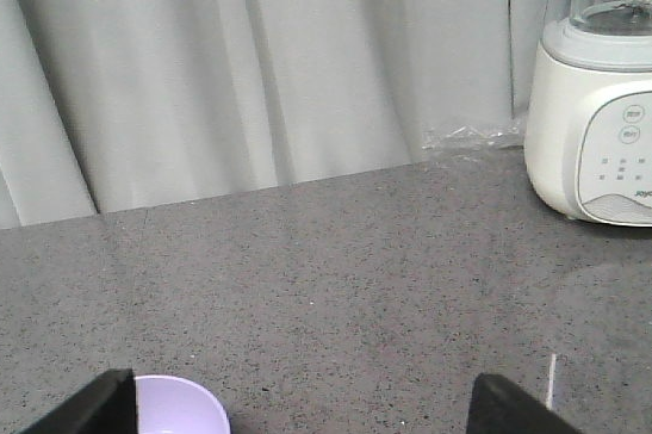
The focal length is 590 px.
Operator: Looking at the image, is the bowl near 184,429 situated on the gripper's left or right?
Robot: Easy: left.
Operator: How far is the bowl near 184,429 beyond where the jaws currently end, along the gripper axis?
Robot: Around 9.6 in forward.
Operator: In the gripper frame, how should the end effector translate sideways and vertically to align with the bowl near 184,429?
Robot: It's 3.3 in left and 7.1 in down.
